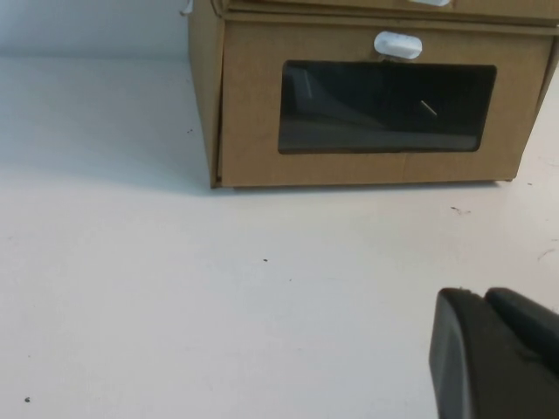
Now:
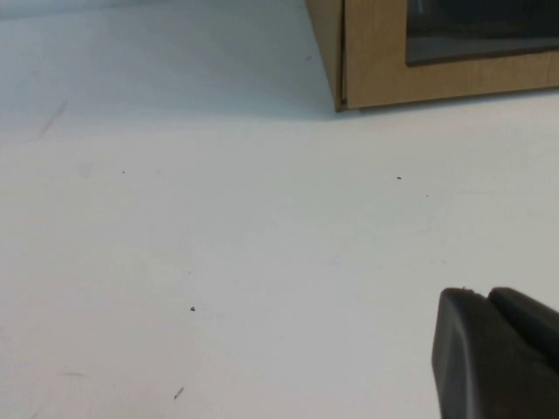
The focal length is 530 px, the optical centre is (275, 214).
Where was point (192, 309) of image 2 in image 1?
[27, 400]
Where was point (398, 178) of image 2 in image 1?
[265, 260]
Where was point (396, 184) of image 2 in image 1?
[261, 266]
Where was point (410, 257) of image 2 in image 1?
[269, 342]
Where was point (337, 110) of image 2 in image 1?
[212, 186]
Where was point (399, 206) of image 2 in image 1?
[263, 289]
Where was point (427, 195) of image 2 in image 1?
[290, 279]
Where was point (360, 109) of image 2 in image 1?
[234, 188]
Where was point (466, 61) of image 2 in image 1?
[333, 153]
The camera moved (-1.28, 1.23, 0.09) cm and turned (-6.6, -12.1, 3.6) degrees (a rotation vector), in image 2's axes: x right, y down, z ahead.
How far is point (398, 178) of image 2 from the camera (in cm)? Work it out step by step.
In image 1: (265, 260)
Lens distortion: small
Without the rotation = (265, 260) rotated by (6.6, 12.1, -3.6) degrees = (379, 196)
Shift in x = 379 - 398 = -19 px
Pixels from centre = 379 - 275 = 104 px
Depth = (focal length * move right - pixels from centre * move ahead) / shift = (530 * (-1.28) - 104 * 0.09) / (-19) = (-678.4 - 9.36) / (-19) = -687.76 / (-19) = 36.2 cm
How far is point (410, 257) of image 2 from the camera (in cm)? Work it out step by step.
In image 1: (269, 342)
Lens distortion: small
Without the rotation = (269, 342) rotated by (6.6, 12.1, -3.6) degrees = (388, 277)
Shift in x = 388 - 410 = -22 px
Pixels from centre = 388 - 275 = 113 px
Depth = (focal length * move right - pixels from centre * move ahead) / shift = (530 * (-1.28) - 113 * 0.09) / (-22) = (-678.4 - 10.17) / (-22) = -688.57 / (-22) = 31.3 cm
